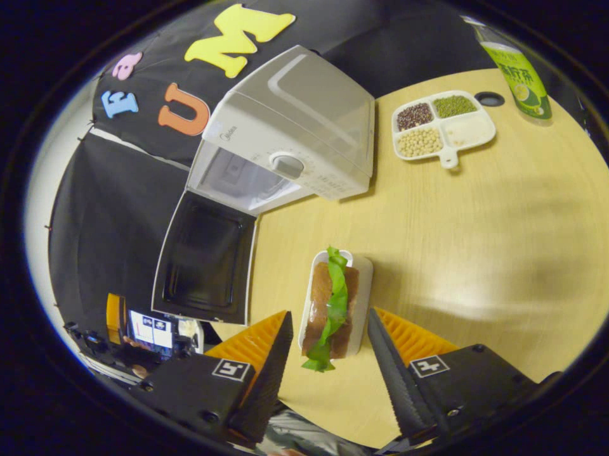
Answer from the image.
Q1. Work out how much farther the open door @ (205, 256) lies from the camera than pixel (343, 241) does.
(A) 7.4 inches (B) 5.2 inches
A1. A

Q2. Estimate the distance between the camera and pixel (223, 315).
(A) 3.7 inches (B) 1.7 inches (C) 17.3 inches (D) 8.0 inches
A2. C

Q3. Calculate the distance from the microwave @ (294, 127) to the open door @ (205, 256).
(A) 2.5 inches (B) 9.1 inches (C) 17.3 inches (D) 4.7 inches
A3. C

Q4. Would you say the microwave @ (294, 127) sits under 20 inches away from the camera?
(A) No (B) Yes
A4. B

Q5. How far is pixel (262, 290) from where the picture was taken?
(A) 60.5 inches (B) 33.2 inches (C) 110.1 inches (D) 18.3 inches
A5. D

Q6. How far is pixel (372, 189) from where the picture was taken?
(A) 11.7 inches (B) 7.6 inches
A6. A

Q7. Distance of pixel (198, 285) relative to pixel (443, 182)?
(A) 12.3 inches (B) 21.8 inches
A7. B

